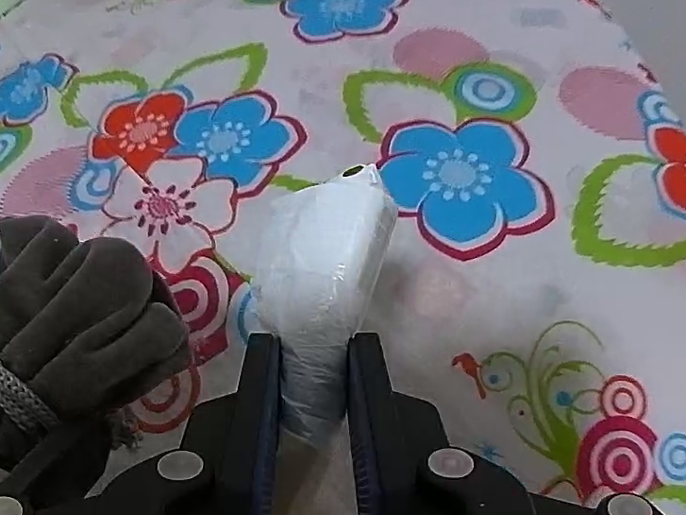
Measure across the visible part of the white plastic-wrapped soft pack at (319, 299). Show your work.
True size ≈ 2.7 cm
Endpoints: (251, 280), (366, 312)
Apparent size = sqrt((366 - 251)^2 + (312 - 280)^2) = 119 px
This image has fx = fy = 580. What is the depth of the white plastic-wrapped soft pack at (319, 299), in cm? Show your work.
Distance = focal length * true size / apparent size = 580 * 2.7 / 119 = 13.2 cm
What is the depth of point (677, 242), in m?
0.201
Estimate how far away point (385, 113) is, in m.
0.278
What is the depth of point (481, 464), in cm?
7.7
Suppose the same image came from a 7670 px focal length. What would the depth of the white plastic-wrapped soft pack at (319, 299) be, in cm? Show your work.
Distance = focal length * true size / apparent size = 7670 * 2.7 / 119 = 174.0 cm
